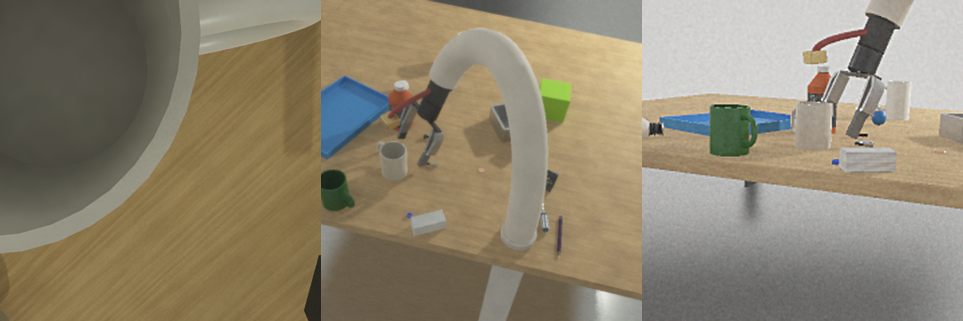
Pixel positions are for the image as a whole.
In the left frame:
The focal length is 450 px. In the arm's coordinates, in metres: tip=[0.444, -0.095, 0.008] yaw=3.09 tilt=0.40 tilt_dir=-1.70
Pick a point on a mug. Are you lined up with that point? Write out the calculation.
Mug: pixel (23, 108)
Spot straight below the gripper: (130, 257)
Gap right in the picture ≈ -0.036 m
Gap up in the picture ≈ 0.053 m
Picture right, in the arm's axes = (cos(yaw), sin(yaw)) = (cos(3.09), sin(3.09)) = (-0.999, 0.052)
Picture up, in the arm's axes = (-sin(yaw), cos(yaw)) = (-0.052, -0.999)
Move = gap right * picture right + gap up * picture up = -0.036 * (-0.999, 0.052) + 0.053 * (-0.052, -0.999) = (0.033, -0.055) m
Goal = tip + move = (0.444, -0.095) + (0.033, -0.055) = (0.477, -0.150) m
Length of the move = sqrt(0.033^2 + (-0.055)^2) = 0.064 m
Lined up (within 0.02 m)? 0.064 >= 0.02, so no
